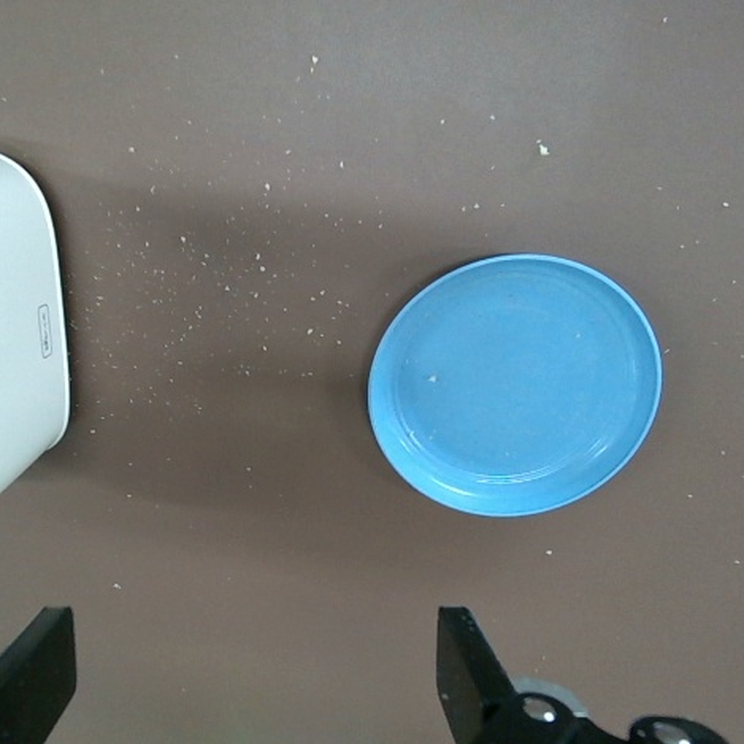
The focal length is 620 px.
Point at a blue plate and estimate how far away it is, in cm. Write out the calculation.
Location: (516, 376)
Edges: (370, 384), (660, 384)
Apparent size = 660 - 370 = 290 px
Physical size: about 19.6 cm
Depth = focal length * physical size / apparent size = 620 * 19.6 / 290 = 41.9 cm
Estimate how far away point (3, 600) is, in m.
0.585
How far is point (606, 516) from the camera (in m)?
0.485
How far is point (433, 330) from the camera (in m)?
0.432
